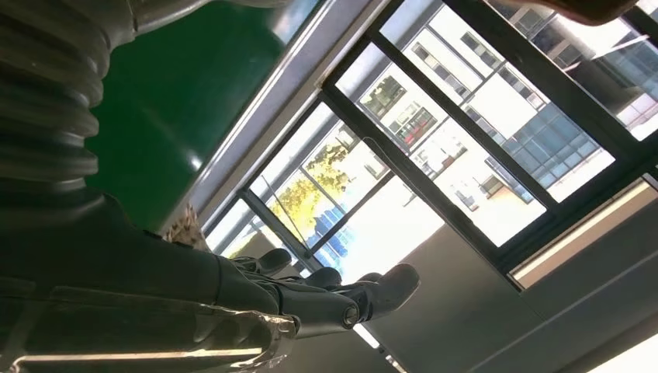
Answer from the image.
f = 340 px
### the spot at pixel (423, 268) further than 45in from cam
Yes.

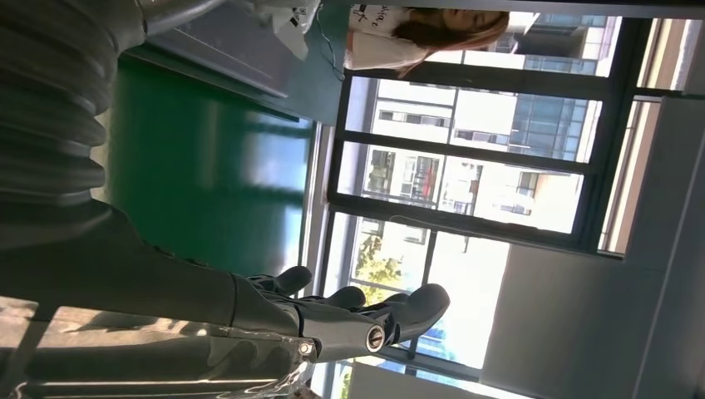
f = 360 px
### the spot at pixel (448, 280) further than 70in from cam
Yes.

